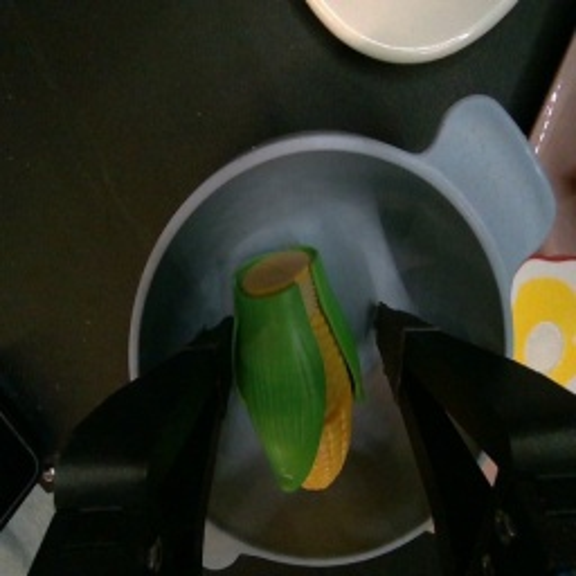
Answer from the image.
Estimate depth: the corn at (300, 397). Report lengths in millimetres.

113

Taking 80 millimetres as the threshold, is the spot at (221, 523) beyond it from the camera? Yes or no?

yes

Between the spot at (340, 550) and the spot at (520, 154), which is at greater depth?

spot at (340, 550)

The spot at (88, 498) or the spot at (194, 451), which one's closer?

spot at (88, 498)

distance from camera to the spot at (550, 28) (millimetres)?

127

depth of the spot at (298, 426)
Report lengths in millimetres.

114

